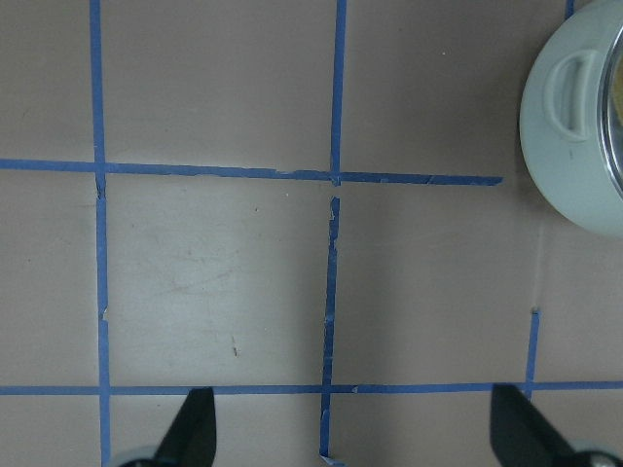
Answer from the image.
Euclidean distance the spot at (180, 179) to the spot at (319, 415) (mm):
308
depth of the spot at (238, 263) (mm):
486
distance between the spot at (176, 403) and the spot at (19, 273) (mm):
215
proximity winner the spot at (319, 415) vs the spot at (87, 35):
spot at (87, 35)
